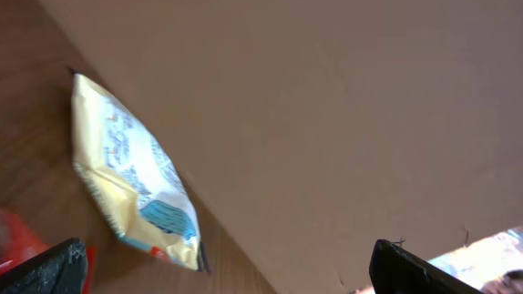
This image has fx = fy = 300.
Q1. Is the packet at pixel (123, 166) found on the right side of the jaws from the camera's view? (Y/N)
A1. N

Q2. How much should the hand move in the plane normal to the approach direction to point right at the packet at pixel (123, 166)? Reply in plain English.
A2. The in-plane displacement from the gripper axis to the packet at pixel (123, 166) amounts to 9.9 centimeters left and 6.2 centimeters down.

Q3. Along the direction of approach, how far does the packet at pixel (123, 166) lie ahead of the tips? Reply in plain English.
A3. In the gripper's forward direction, the gap from the tips to the packet at pixel (123, 166) measures 17.0 centimeters.

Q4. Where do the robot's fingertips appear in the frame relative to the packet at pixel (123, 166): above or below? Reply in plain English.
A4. The robot's fingertips appear below the packet at pixel (123, 166) in the frame.

